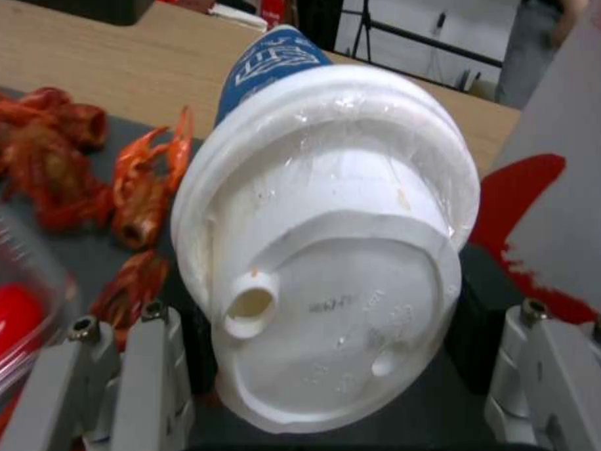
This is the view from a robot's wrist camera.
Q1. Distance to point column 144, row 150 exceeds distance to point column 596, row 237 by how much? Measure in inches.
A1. I'd say 2.8 inches.

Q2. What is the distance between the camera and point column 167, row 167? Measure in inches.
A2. Close to 8.6 inches.

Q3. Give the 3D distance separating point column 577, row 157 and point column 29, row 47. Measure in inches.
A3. Best guess: 16.6 inches.

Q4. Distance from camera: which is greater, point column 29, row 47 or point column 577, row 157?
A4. Point column 29, row 47 lies farther out.

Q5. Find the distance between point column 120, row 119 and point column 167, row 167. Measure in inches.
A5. I'd say 2.9 inches.

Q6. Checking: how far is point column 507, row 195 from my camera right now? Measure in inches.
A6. About 7.7 inches from the camera.

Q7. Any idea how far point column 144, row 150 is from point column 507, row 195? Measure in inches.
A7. Around 9.1 inches.

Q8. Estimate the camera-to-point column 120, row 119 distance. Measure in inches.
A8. Estimated at 10.0 inches.

